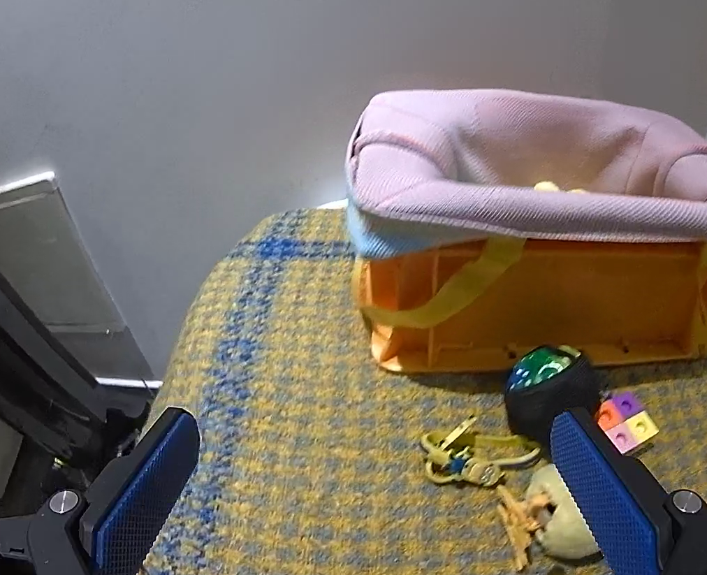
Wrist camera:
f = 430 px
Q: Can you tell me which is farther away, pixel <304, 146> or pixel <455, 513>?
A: pixel <304, 146>
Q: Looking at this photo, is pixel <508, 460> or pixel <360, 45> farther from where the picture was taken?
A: pixel <360, 45>
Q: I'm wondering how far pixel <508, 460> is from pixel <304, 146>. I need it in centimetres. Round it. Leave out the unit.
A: 39
